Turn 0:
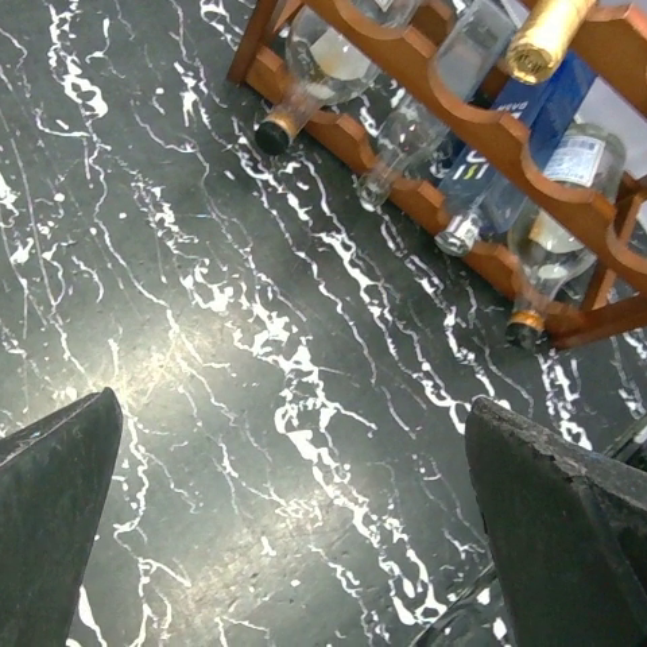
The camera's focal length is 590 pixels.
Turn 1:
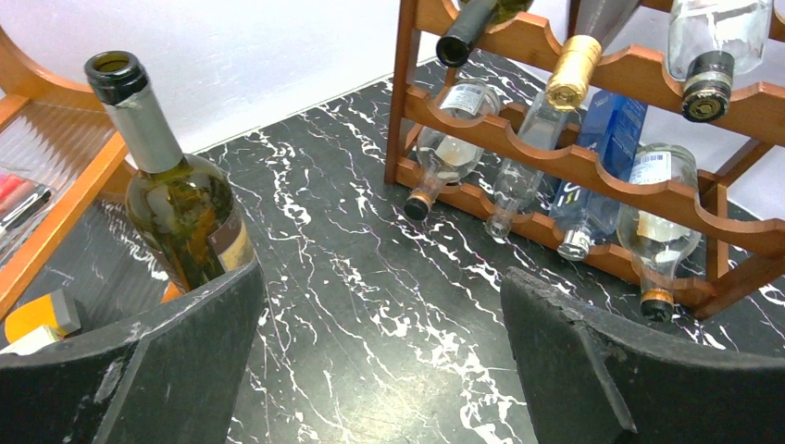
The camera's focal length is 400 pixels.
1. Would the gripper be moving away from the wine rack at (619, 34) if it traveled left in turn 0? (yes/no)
Yes.
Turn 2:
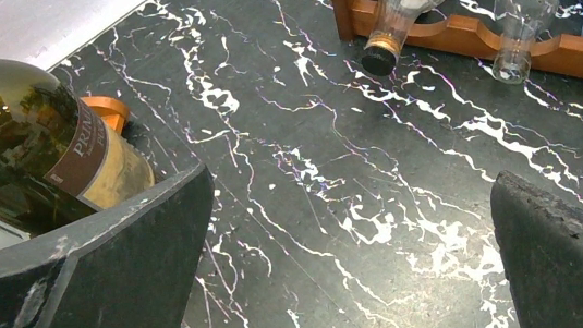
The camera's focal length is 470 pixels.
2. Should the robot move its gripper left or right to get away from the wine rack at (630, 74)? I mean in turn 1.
left
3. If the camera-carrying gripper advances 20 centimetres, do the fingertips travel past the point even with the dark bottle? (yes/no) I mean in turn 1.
No.
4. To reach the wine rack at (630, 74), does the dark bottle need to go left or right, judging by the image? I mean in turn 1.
right
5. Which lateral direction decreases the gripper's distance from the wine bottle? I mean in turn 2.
left
